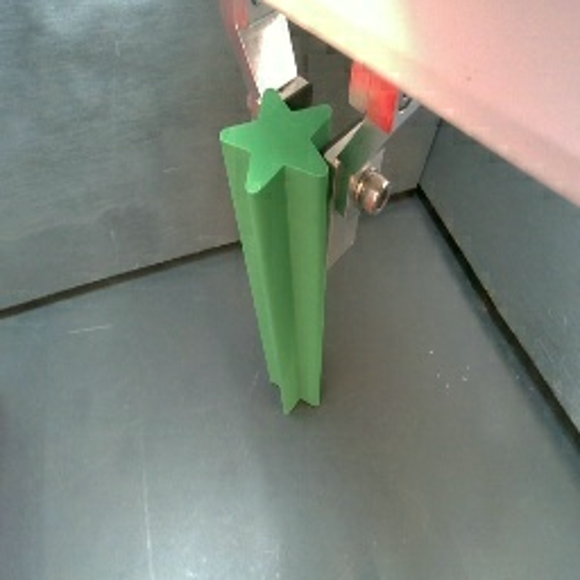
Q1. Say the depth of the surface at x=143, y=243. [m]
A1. 0.270 metres

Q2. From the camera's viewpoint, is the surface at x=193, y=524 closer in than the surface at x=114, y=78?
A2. Yes

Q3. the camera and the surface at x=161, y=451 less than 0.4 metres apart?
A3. Yes

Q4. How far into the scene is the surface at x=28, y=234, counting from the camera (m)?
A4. 0.253 metres

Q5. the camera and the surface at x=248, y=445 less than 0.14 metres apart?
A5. No

